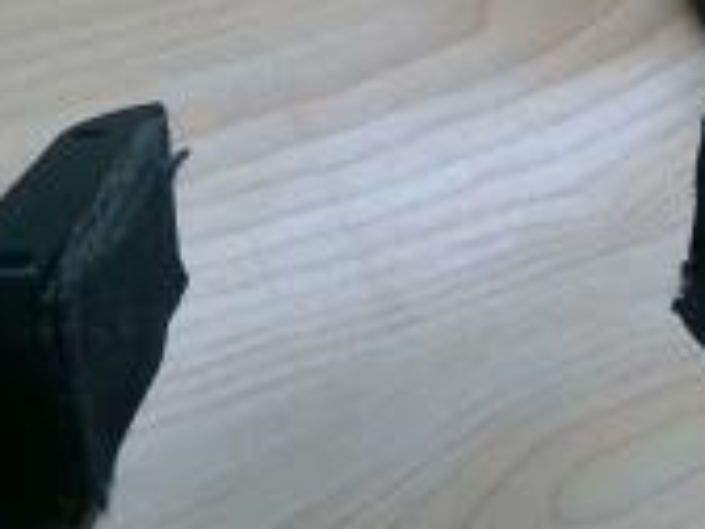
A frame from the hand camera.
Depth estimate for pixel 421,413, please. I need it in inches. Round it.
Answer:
I'd estimate 7 in.
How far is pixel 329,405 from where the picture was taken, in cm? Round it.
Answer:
It's about 19 cm away.
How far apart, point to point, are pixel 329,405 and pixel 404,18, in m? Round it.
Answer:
~0.11 m
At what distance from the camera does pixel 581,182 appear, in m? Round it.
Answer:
0.22 m or so.
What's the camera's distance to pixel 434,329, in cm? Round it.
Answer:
Looks like 20 cm.
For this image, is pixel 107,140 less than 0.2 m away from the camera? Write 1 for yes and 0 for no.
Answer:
1
